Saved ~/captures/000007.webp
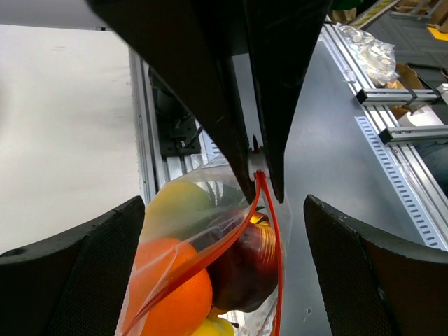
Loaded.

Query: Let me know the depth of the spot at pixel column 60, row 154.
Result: 42.7 centimeters
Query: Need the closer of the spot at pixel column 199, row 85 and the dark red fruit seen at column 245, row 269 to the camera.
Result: The spot at pixel column 199, row 85
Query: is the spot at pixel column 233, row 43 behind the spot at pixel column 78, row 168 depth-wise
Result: No
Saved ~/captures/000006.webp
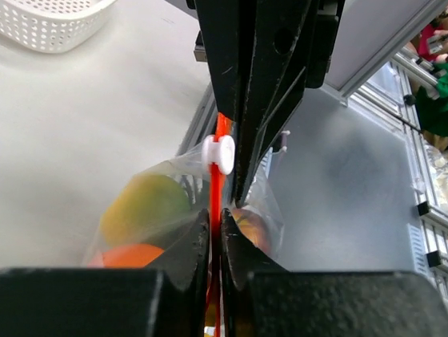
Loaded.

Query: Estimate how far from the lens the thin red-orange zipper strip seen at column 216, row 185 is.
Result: 13.7 centimeters
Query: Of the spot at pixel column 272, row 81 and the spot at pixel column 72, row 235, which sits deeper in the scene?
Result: The spot at pixel column 72, row 235
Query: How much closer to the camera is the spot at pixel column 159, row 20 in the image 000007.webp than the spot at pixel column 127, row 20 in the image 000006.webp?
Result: 50.8 centimeters
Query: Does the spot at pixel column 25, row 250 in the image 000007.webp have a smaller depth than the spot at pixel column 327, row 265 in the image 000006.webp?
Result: Yes
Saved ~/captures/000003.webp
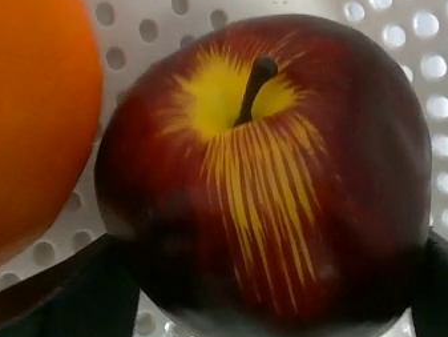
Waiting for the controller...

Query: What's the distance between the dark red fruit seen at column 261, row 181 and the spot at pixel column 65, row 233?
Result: 8.0 centimeters
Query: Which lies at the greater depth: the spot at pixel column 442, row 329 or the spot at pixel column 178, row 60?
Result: The spot at pixel column 178, row 60
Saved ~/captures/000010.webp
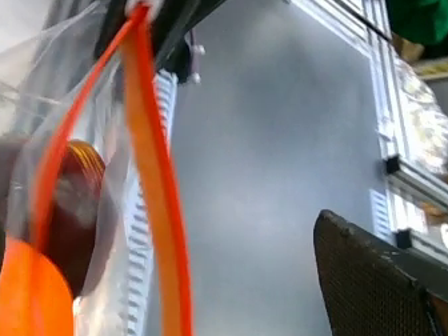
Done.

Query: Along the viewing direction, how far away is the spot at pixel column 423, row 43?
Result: 152.1 centimeters
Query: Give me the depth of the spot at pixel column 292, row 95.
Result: 73.5 centimeters
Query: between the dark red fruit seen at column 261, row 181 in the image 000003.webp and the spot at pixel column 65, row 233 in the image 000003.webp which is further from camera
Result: The spot at pixel column 65, row 233 in the image 000003.webp
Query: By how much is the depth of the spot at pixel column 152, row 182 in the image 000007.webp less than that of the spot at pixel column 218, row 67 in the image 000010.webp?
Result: 20.6 centimeters
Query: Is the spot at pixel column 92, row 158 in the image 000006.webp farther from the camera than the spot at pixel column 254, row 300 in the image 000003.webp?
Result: Yes
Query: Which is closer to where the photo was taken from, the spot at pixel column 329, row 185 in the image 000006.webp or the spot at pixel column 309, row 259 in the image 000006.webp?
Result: The spot at pixel column 309, row 259 in the image 000006.webp
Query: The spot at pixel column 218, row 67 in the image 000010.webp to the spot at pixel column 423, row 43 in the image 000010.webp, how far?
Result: 106.3 centimeters
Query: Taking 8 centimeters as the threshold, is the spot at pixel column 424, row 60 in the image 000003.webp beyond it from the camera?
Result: Yes
